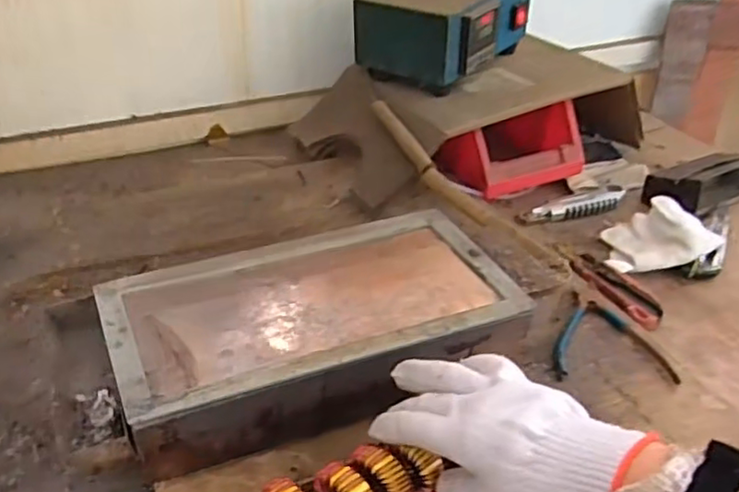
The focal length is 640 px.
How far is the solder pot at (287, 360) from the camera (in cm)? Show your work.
Edge pixels: (121, 412), (528, 295)
Real size ≈ 36.6 cm
Apparent size = √((528 - 121)² + (412 - 295)²) = 423 px
Depth = focal length × real size / apparent size = 640 × 36.6 / 423 = 55.4 cm
